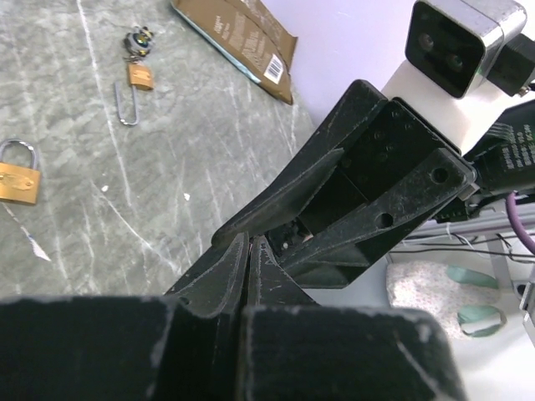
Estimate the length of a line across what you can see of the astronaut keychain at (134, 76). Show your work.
Actual size ~ 12.1 cm
Endpoints: (134, 28), (134, 124)
Size in the image = 124 - 28 = 96 px
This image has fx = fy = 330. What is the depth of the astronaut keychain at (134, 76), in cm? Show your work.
Distance from the camera = focal length * actual size / size in the image = 330 * 12.1 / 96 = 41.6 cm
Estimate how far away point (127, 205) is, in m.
0.362
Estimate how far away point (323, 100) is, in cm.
76.6
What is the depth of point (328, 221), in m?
0.215
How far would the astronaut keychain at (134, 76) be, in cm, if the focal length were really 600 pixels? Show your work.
Distance from the camera = focal length * actual size / size in the image = 600 * 12.1 / 96 = 75.6 cm
